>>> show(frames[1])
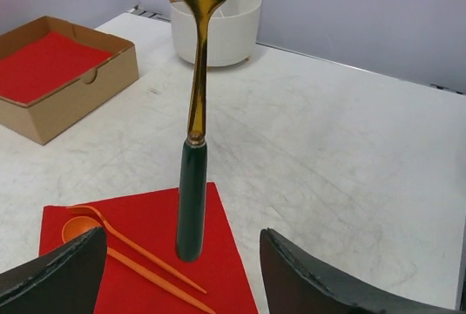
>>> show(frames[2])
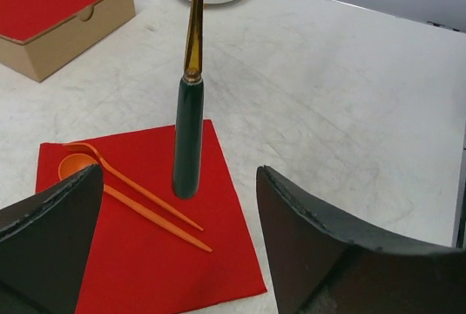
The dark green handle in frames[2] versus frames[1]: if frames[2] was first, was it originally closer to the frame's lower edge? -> no
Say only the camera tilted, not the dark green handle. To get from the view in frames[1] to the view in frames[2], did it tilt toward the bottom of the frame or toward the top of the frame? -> toward the bottom of the frame
